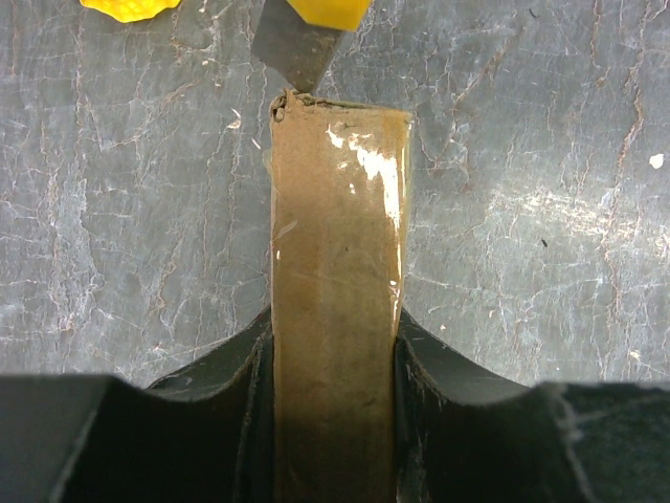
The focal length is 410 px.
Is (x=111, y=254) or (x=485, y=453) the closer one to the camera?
(x=485, y=453)

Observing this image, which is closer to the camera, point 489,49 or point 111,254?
point 489,49

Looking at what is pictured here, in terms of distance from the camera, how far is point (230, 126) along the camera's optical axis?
0.24 meters

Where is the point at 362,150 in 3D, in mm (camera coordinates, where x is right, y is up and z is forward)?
(5, 24, 98)

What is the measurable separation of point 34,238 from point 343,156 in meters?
0.26

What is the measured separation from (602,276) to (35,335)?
33.9 cm

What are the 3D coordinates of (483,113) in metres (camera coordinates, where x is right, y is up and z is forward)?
(0.075, 0.074, 0.217)

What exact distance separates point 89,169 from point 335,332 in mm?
231

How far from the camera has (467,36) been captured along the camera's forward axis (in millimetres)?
218

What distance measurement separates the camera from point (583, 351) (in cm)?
21.1

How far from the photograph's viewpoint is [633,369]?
0.21m

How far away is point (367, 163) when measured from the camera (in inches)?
3.88

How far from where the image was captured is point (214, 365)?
0.09 m

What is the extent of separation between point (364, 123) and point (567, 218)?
0.16m

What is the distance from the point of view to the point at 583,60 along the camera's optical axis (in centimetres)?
20.9

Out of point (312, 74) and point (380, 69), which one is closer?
point (312, 74)

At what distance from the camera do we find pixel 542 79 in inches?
8.35
